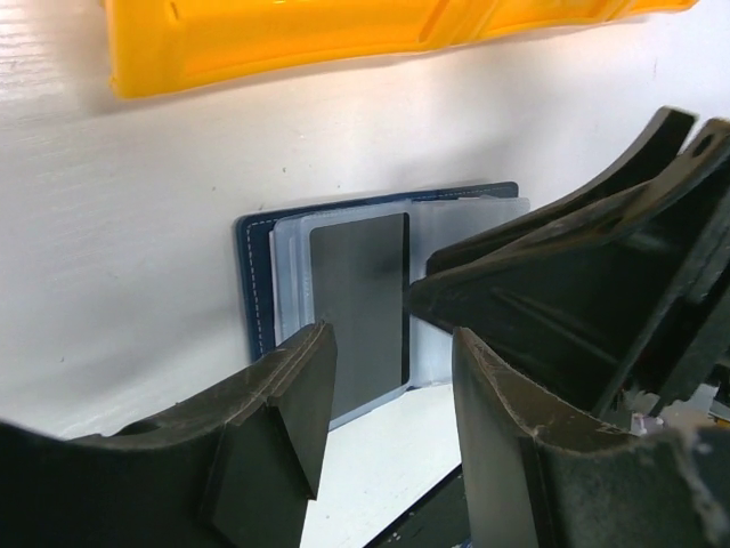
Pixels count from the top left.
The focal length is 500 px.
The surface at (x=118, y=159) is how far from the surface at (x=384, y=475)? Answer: 20.0 centimeters
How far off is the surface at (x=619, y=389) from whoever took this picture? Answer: 15.9 centimeters
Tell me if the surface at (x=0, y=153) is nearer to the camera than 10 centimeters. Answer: no
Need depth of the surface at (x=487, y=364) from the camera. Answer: 10.5 centimeters
